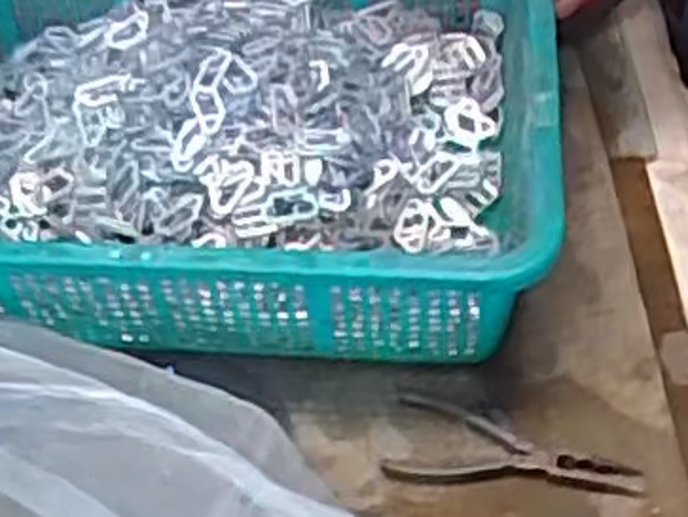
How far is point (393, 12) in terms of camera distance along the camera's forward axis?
88.6cm

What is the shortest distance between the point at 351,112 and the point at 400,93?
65 millimetres

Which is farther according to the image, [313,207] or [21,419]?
[313,207]

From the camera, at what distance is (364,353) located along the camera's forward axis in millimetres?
734

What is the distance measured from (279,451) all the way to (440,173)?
0.851ft

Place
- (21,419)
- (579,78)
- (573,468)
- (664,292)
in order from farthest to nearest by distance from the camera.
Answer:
1. (579,78)
2. (664,292)
3. (573,468)
4. (21,419)

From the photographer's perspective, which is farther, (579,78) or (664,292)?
(579,78)

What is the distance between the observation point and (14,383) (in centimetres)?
60.3

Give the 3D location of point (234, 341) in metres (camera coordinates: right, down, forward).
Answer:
(-0.070, 0.053, 0.727)

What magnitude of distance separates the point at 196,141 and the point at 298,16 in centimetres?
16.8

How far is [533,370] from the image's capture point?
0.720m

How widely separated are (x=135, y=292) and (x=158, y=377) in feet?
0.202

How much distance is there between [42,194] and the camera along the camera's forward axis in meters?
0.792

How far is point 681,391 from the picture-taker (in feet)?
2.346

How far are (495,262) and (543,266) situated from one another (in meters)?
0.031

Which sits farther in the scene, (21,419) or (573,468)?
(573,468)

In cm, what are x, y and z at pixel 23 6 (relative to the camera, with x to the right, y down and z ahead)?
(-25.1, -19.8, 88.3)

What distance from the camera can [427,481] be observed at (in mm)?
677

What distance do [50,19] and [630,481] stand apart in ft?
1.810

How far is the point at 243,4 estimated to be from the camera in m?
0.850

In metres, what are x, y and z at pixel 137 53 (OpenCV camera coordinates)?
(-0.146, -0.145, 0.801)

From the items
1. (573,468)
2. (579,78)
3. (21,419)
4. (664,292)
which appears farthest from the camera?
(579,78)

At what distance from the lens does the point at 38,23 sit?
2.922 feet
